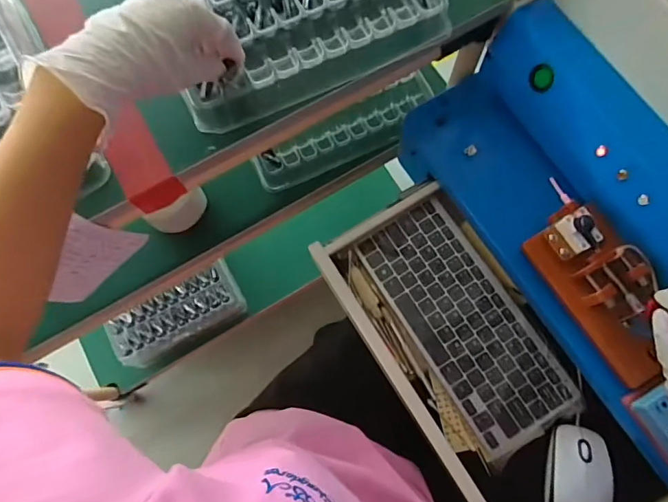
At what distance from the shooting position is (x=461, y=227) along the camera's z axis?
507mm

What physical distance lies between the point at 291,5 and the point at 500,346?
406mm

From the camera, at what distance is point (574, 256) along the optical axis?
41.2 centimetres

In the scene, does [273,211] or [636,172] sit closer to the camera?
[636,172]

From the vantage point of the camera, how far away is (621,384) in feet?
1.297

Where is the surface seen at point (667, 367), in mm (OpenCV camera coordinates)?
(268, 94, 335)

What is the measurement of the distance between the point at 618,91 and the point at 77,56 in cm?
43.7

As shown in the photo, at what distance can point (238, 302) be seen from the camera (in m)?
0.887

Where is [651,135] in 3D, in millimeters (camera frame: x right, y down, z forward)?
(284, -102, 382)

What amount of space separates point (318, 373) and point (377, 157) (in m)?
0.295

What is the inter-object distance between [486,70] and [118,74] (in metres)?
0.373

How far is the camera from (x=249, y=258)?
0.927 meters

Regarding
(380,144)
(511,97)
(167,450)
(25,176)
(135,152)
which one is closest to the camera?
(25,176)

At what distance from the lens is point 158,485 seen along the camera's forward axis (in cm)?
19.4

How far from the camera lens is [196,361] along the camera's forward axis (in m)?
1.002

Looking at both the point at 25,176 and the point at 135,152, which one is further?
the point at 135,152

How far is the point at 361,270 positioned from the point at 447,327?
11.9 centimetres

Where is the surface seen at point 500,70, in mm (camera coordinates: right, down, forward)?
(179, -192, 465)

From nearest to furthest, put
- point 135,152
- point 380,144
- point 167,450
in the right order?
point 135,152 < point 380,144 < point 167,450

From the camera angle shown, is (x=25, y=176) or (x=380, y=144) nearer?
(x=25, y=176)

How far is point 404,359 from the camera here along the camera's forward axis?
486 millimetres

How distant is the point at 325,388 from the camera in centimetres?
51.3

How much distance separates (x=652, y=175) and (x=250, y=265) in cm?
72.6
